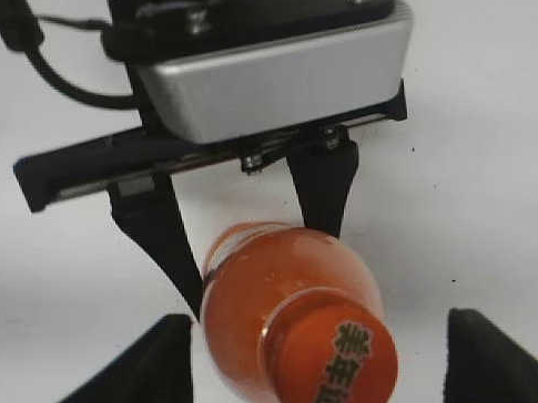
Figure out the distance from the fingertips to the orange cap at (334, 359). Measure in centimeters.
0.3 cm.
